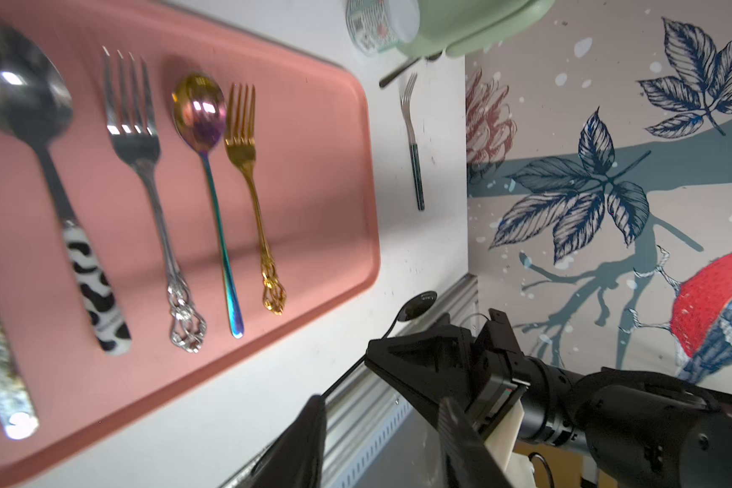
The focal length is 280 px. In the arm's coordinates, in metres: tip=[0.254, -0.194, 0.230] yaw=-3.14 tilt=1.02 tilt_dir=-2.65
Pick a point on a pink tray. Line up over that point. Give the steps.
Pink tray: at (93, 391)
Spot straight below the gripper: (157, 308)
Offset right in the image ≈ -0.036 m
Offset up in the image ≈ -0.046 m
Image right, in the arm's axes = (cos(yaw), sin(yaw)) = (cos(-3.14), sin(-3.14)) = (-1.000, -0.002)
Image up, in the arm's axes = (-sin(yaw), cos(yaw)) = (0.002, -1.000)
Move = offset right × image right + offset up × image up = -0.036 × (-1.000, -0.002) + (-0.046) × (0.002, -1.000) = (0.036, 0.046) m
Target = tip + move = (0.254, -0.194) + (0.036, 0.046) = (0.290, -0.148) m
Distance to move = √(0.036² + 0.046²) = 0.058 m
Lined up already (within 0.02 m)? 0.058 ≥ 0.02, so no
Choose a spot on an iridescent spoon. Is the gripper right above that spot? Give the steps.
Iridescent spoon: at (200, 109)
Spot straight below the gripper: (157, 308)
Offset right in the image ≈ 0.025 m
Offset up in the image ≈ 0.142 m
Image right, in the arm's axes = (cos(yaw), sin(yaw)) = (cos(-3.14), sin(-3.14)) = (-1.000, -0.002)
Image up, in the arm's axes = (-sin(yaw), cos(yaw)) = (0.002, -1.000)
Move = offset right × image right + offset up × image up = 0.025 × (-1.000, -0.002) + 0.142 × (0.002, -1.000) = (-0.025, -0.142) m
Target = tip + move = (0.254, -0.194) + (-0.025, -0.142) = (0.229, -0.336) m
Distance to move = √((-0.025)² + (-0.142)²) = 0.144 m
Lined up (within 0.02 m)? 0.144 ≥ 0.02, so no
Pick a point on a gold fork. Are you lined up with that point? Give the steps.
Gold fork: at (239, 132)
Spot straight below the gripper: (157, 308)
Offset right in the image ≈ 0.064 m
Offset up in the image ≈ 0.139 m
Image right, in the arm's axes = (cos(yaw), sin(yaw)) = (cos(-3.14), sin(-3.14)) = (-1.000, -0.002)
Image up, in the arm's axes = (-sin(yaw), cos(yaw)) = (0.002, -1.000)
Move = offset right × image right + offset up × image up = 0.064 × (-1.000, -0.002) + 0.139 × (0.002, -1.000) = (-0.064, -0.139) m
Target = tip + move = (0.254, -0.194) + (-0.064, -0.139) = (0.190, -0.333) m
Distance to move = √((-0.064)² + (-0.139)²) = 0.153 m
Lined up (within 0.02 m)? 0.153 ≥ 0.02, so no
